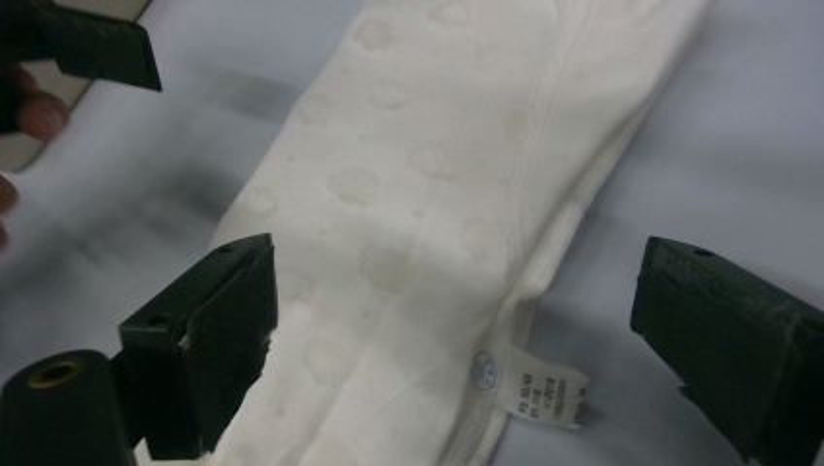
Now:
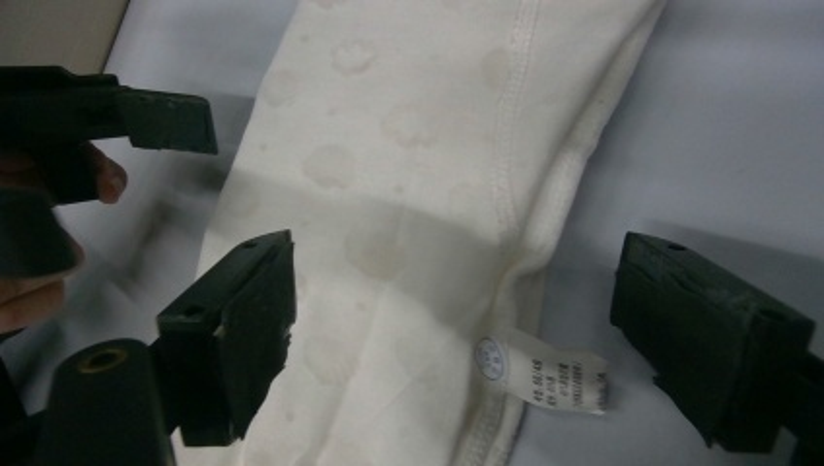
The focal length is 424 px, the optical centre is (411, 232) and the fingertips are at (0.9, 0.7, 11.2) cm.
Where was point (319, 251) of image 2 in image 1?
[333, 259]
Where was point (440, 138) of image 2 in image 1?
[461, 176]
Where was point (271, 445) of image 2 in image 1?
[257, 439]
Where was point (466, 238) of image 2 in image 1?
[474, 263]
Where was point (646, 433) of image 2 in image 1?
[611, 448]
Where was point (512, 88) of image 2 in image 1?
[528, 145]
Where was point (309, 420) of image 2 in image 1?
[300, 416]
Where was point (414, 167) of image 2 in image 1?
[435, 197]
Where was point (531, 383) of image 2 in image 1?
[519, 395]
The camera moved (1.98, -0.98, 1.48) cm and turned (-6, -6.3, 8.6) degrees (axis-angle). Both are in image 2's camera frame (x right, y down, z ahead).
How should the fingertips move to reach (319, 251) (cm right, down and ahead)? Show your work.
Same point in image 1: (333, 259)
Lens distortion: small
Without the rotation = (333, 259) rotated by (6, 6.3, -8.6) degrees = (382, 222)
Disparity in x = 382 - 319 = 63 px
Pixels from centre = 382 - 411 = -29 px
Depth = (focal length * move right - pixels from centre * move ahead) / disparity = (424 * 1.98 - (-29) * 1.48) / 63 = (839.52 - (-42.92)) / 63 = 882.44 / 63 = 14.0 cm
Right of the camera = (x - centre x) * depth / focal length = (319 - 411) * 14.0 / 424 = -3.0 cm
Down from the camera = (y - centre y) * depth / focal length = (251 - 232) * 14.0 / 424 = 0.6 cm
Offset = (right, down, depth) - fingertips = (-3.0, 0.6, 14.0) - (0.9, 0.7, 11.2) = (-3.9, -0.1, 2.8) cm
Between the fingers? no
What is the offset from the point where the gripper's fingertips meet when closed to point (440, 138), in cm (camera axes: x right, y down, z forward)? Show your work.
Same point in image 1: (461, 176)
Lens distortion: small
Without the rotation = (461, 176) rotated by (6, 6.3, -8.6) degrees = (498, 118)
Disparity in x = 498 - 440 = 58 px
Pixels from centre = 498 - 411 = 87 px
Depth = (focal length * move right - pixels from centre * move ahead) / disparity = (424 * 1.98 - 87 * 1.48) / 58 = (839.52 - 128.76) / 58 = 710.76 / 58 = 12.3 cm
Right of the camera = (x - centre x) * depth / focal length = (440 - 411) * 12.3 / 424 = 0.8 cm
Down from the camera = (y - centre y) * depth / focal length = (138 - 232) * 12.3 / 424 = -2.7 cm
Offset = (right, down, depth) - fingertips = (0.8, -2.7, 12.3) - (0.9, 0.7, 11.2) = (-0.1, -3.4, 1.1) cm
Between the fingers? no
